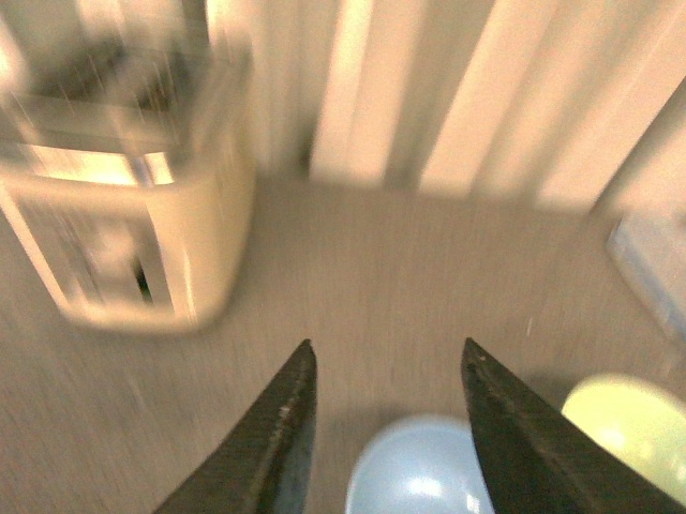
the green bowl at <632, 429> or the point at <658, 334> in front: green bowl at <632, 429>
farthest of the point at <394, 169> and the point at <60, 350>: point at <394, 169>
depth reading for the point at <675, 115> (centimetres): 51
